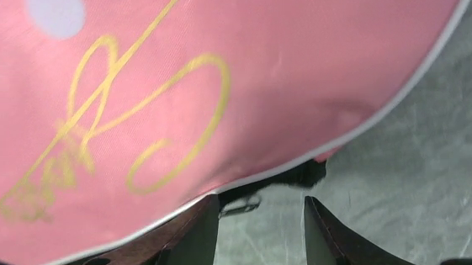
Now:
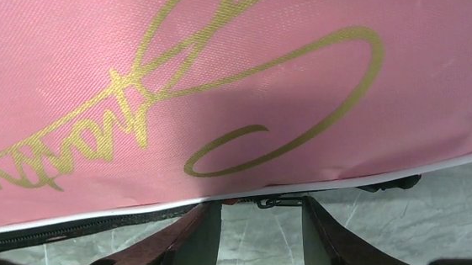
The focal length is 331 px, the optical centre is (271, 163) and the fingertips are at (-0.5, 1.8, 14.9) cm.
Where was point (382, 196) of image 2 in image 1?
[323, 189]
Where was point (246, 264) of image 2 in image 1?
out of view
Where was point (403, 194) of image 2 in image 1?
[340, 185]
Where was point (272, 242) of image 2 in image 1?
[243, 250]
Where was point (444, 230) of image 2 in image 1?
[396, 214]
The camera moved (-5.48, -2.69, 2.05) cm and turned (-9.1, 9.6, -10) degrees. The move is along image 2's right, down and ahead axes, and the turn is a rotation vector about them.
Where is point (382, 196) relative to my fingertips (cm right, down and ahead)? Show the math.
Match in image 1: (323, 189)
Lens distortion: small
With the camera's turn undone = (323, 189) rotated by (9.1, -9.6, 10) degrees = (267, 140)
Shift in x = 267 - 382 = -115 px
Pixels from centre = 267 - 271 = -4 px
Depth = (focal length * move right - pixels from centre * move ahead) / shift = (331 * (-5.48) - (-4) * 2.05) / (-115) = (-1813.88 - (-8.2)) / (-115) = -1805.68 / (-115) = 15.7 cm
Right of the camera = (x - centre x) * depth / focal length = (382 - 271) * 15.7 / 331 = 5.3 cm
Down from the camera = (y - centre y) * depth / focal length = (196 - 163) * 15.7 / 331 = 1.6 cm
From the fingertips = (right, down, depth) - fingertips = (5.3, 1.6, 15.7) - (-0.5, 1.8, 14.9) = (5.8, -0.2, 0.8) cm
Would closing now pinch that exact spot? no
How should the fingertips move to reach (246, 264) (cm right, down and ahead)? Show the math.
Match in image 1: out of view, so can't triangulate
Estimated depth: about 17.9 cm
Right of the camera = (x - centre x) * depth / focal length = (246 - 271) * 17.9 / 331 = -1.4 cm
Down from the camera = (y - centre y) * depth / focal length = (264 - 163) * 17.9 / 331 = 5.5 cm
From the fingertips = (right, down, depth) - fingertips = (-1.4, 5.5, 17.9) - (-0.5, 1.8, 14.9) = (-0.9, 3.7, 3.0) cm
Would closing now pinch that exact spot? no
